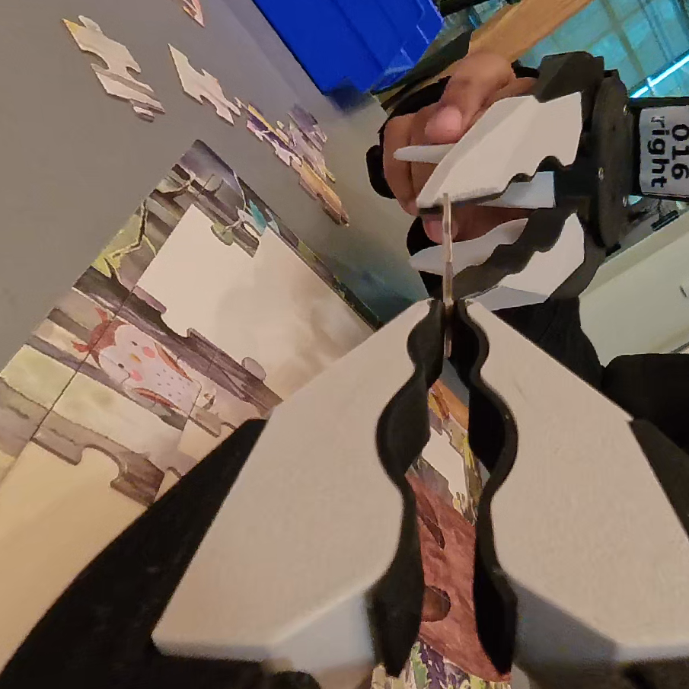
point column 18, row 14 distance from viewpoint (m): 0.24
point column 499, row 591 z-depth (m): 0.07
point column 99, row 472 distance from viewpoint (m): 0.16
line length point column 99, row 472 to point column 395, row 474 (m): 0.10
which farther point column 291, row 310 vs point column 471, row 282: point column 291, row 310
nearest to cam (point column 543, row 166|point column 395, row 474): point column 395, row 474
